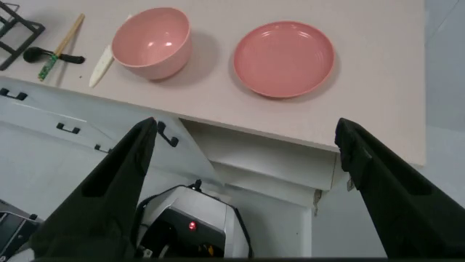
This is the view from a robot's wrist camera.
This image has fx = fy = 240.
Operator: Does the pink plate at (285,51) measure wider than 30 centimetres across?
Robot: no
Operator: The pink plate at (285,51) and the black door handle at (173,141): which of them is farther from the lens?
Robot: That's the black door handle.
